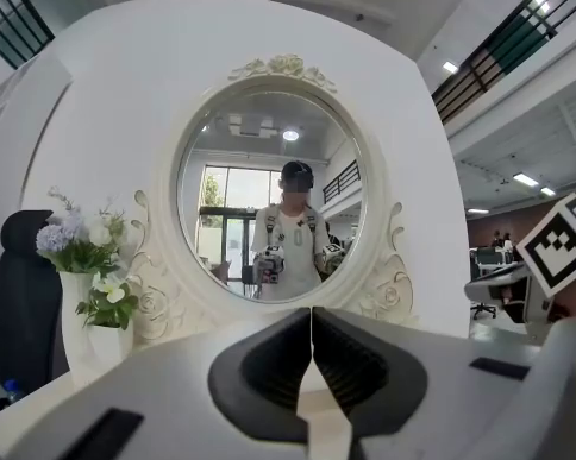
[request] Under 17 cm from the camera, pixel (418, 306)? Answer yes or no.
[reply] no
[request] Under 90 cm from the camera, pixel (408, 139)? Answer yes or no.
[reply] yes
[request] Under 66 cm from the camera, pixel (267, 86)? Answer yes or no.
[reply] yes
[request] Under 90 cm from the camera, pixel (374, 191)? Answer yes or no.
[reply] yes
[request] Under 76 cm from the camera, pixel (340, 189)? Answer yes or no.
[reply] yes
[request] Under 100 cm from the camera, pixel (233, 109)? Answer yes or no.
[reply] yes
